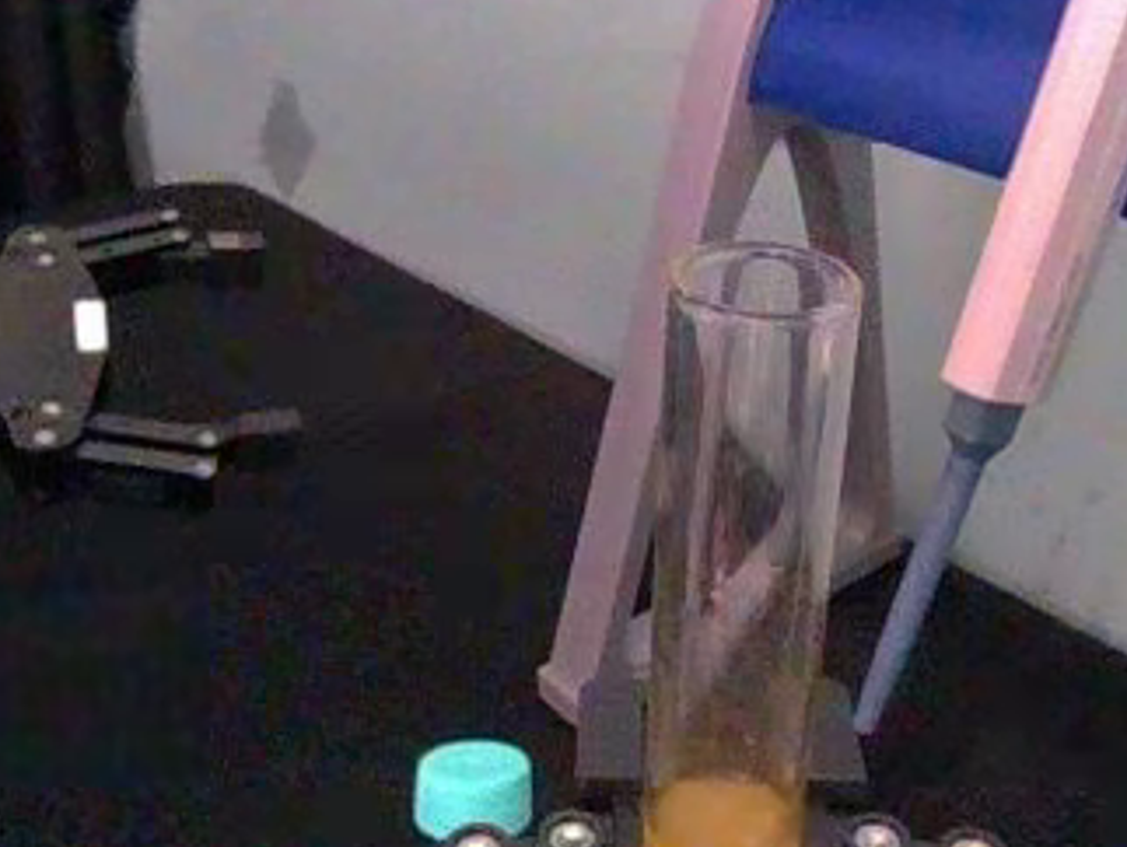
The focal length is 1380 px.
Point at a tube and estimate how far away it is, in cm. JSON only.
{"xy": [722, 841], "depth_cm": 13.5}
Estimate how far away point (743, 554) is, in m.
0.12
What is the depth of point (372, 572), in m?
0.52
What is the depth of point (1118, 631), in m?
0.50
